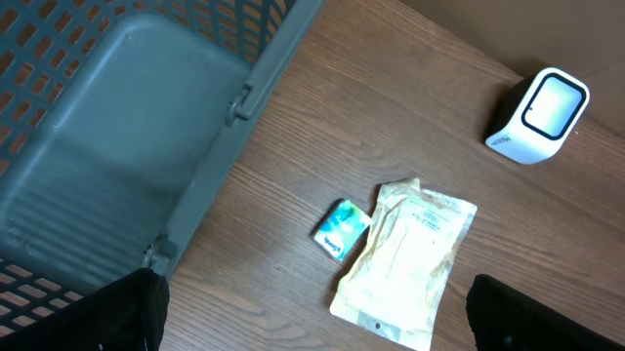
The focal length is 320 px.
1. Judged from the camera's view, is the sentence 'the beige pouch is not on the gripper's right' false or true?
false
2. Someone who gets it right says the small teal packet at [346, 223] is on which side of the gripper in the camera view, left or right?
right
